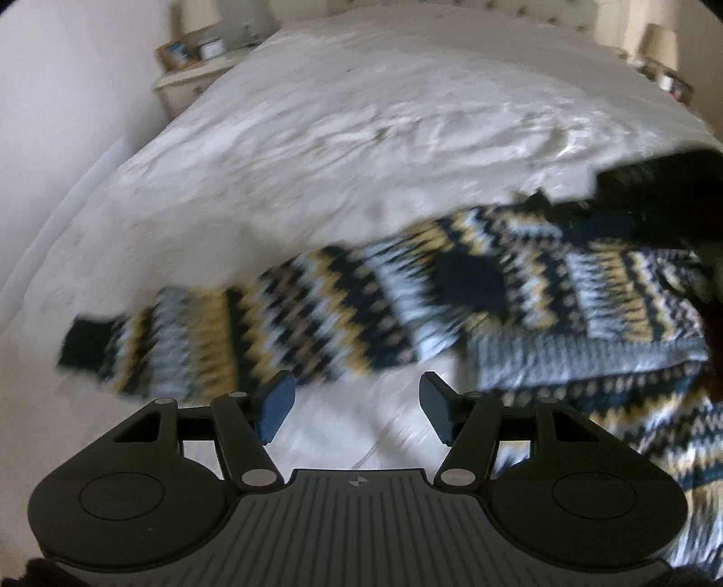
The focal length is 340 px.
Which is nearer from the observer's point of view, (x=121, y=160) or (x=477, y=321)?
(x=477, y=321)

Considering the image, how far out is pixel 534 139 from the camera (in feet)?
1.556

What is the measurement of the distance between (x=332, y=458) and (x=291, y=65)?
0.922 metres

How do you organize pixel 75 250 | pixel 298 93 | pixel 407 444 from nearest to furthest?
pixel 407 444, pixel 75 250, pixel 298 93

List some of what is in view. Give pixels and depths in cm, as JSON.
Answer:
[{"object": "white bed", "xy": [361, 135], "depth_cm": 47.5}]

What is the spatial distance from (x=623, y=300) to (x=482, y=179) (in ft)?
0.771

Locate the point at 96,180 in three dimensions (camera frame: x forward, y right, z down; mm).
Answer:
(957, -1027, -478)

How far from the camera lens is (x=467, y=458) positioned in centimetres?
6.7

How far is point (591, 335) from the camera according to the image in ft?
0.871

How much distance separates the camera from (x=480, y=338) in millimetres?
274

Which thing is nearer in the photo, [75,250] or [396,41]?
[75,250]

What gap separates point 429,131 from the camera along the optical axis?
1.570ft

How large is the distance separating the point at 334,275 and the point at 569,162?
1.426 feet

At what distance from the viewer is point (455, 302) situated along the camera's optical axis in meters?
0.294

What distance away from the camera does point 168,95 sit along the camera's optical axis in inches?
48.27

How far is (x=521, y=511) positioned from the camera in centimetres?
4.7

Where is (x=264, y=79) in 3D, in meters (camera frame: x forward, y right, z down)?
(0.670, -0.230, -0.546)

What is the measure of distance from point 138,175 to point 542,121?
741 millimetres
